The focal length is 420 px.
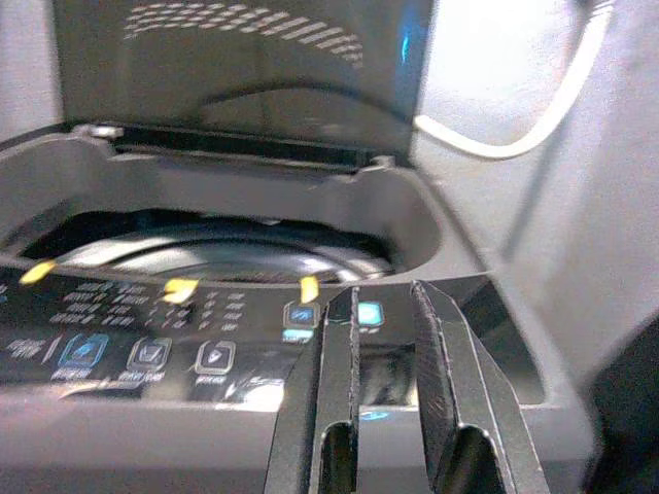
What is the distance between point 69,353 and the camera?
0.677 feet

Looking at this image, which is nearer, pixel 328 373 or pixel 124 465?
pixel 328 373

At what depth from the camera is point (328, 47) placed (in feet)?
1.624

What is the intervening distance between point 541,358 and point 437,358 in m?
0.199

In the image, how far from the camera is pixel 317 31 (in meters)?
0.487

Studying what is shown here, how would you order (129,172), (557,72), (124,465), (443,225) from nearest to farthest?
1. (124,465)
2. (443,225)
3. (129,172)
4. (557,72)

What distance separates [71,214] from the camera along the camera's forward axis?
1.548 ft

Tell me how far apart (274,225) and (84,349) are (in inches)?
14.45

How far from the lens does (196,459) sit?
0.190 metres

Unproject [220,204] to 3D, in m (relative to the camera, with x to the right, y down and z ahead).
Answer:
(-0.147, -0.052, 0.535)

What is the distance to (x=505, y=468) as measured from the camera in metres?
0.061

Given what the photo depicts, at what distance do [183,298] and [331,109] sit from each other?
1.169ft

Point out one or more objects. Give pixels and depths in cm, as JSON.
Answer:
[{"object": "lit control panel", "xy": [154, 329], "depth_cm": 22.3}]

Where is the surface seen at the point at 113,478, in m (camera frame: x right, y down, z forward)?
(-0.099, 0.104, 0.186)

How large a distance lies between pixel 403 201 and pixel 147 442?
367 millimetres

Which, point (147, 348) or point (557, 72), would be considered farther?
point (557, 72)

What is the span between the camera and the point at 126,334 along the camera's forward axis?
21.8cm

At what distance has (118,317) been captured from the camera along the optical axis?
22.7 centimetres
